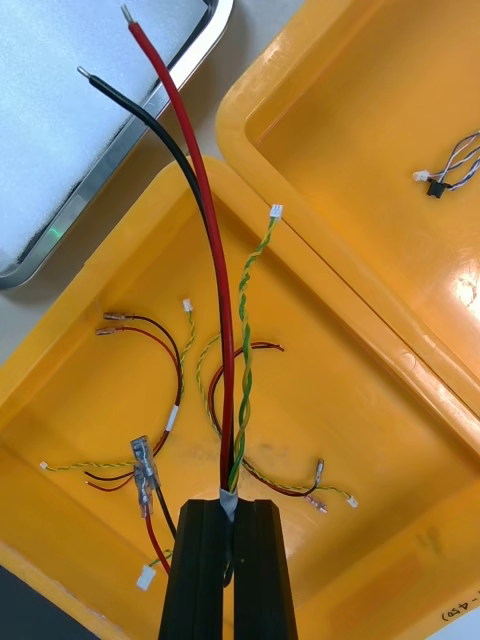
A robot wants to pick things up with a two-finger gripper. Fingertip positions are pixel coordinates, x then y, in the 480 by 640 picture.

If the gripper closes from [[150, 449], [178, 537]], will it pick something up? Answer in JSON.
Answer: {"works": false, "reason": "finger_hits_object"}

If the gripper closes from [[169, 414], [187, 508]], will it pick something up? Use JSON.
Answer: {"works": false, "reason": "slips"}

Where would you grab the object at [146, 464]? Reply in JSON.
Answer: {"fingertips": [[131, 465], [177, 466]]}

